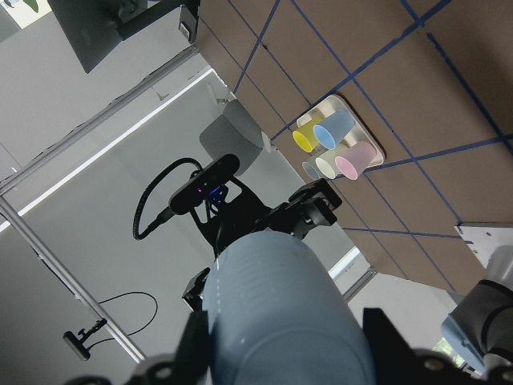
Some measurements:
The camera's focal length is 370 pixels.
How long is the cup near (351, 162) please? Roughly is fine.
4 inches
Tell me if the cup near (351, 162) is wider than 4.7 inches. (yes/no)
no
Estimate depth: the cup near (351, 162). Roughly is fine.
36 inches
